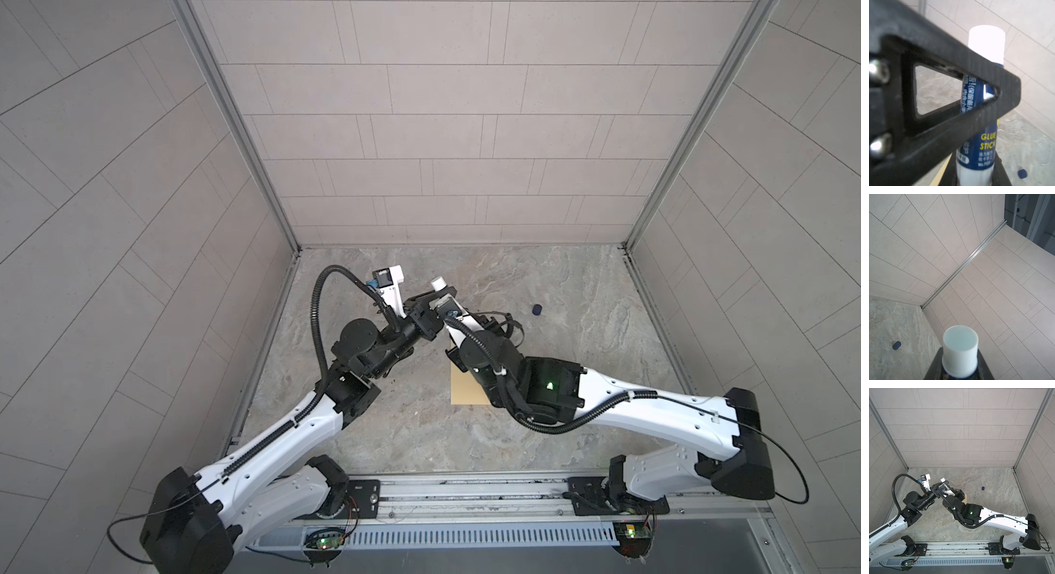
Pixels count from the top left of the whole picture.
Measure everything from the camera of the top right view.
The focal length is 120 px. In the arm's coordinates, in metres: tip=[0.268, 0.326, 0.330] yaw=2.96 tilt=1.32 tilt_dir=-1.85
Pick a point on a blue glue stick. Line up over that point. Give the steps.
Blue glue stick: at (986, 140)
Spot straight below the gripper: (973, 157)
Error right in the image: about -0.007 m (measured in the arm's xy plane; from this camera angle, the point appears right of the landing spot)
Error up in the image: about -0.004 m
Image right, in the arm's axes = (cos(yaw), sin(yaw)) = (cos(2.96), sin(2.96)) = (-0.984, 0.181)
Image up, in the arm's axes = (-sin(yaw), cos(yaw)) = (-0.181, -0.984)
Move = error right * image right + error up * image up = -0.007 * (-0.984, 0.181) + (-0.004) * (-0.181, -0.984) = (0.008, 0.003) m
Goal = tip + move = (0.268, 0.326) + (0.008, 0.003) = (0.276, 0.329) m
Length of the move = sqrt(0.008^2 + 0.003^2) = 0.009 m
Already lined up (within 0.02 m)? 0.009 < 0.02, so yes
